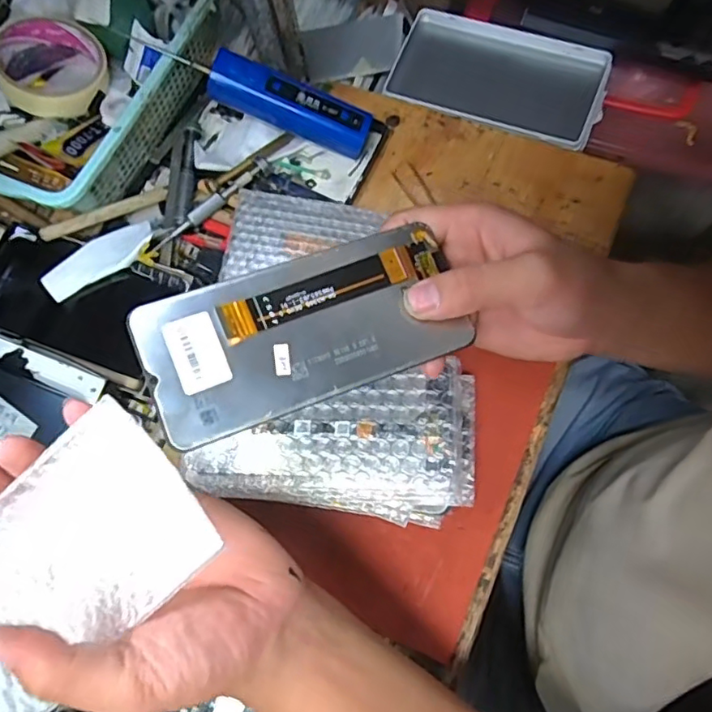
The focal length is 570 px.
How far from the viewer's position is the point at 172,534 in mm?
249

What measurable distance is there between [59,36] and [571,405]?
1.899ft

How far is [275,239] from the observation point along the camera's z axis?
44.9 centimetres

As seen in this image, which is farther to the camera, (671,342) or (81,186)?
(81,186)

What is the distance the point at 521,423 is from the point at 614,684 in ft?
0.562

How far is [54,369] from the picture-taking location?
42.8 cm

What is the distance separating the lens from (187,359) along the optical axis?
267 mm

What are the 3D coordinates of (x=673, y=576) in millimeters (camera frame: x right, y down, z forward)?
(182, 127, 328)

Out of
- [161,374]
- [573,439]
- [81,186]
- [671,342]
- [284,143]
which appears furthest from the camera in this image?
[573,439]

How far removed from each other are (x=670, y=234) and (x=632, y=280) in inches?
14.30

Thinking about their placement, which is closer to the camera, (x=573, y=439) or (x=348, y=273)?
(x=348, y=273)

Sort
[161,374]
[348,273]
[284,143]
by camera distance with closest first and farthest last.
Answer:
1. [161,374]
2. [348,273]
3. [284,143]

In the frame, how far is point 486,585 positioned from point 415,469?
0.370 ft

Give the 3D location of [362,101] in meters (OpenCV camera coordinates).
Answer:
(0.006, -0.227, 0.512)

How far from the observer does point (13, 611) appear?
0.252 meters

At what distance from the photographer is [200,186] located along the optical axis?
484 millimetres

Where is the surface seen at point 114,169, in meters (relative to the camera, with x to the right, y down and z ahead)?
(-0.198, -0.154, 0.471)

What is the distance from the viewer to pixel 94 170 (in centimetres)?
43.3

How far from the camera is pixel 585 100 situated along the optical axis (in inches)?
20.96

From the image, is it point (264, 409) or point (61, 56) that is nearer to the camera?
point (264, 409)

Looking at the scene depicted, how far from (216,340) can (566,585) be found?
0.322 m

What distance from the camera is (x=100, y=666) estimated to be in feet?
0.708

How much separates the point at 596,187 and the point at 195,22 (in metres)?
0.349
